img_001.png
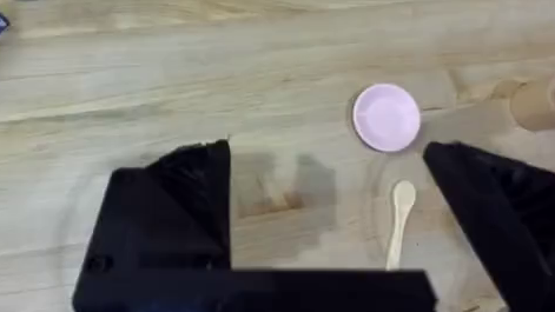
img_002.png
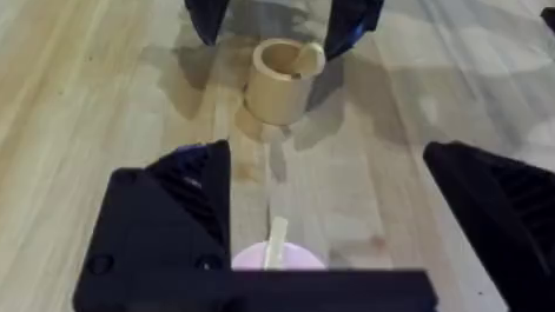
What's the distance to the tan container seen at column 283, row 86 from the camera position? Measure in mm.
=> approximately 367 millimeters
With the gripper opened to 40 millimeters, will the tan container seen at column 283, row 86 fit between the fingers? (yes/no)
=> no
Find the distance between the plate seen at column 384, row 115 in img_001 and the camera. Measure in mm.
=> approximately 400 millimeters
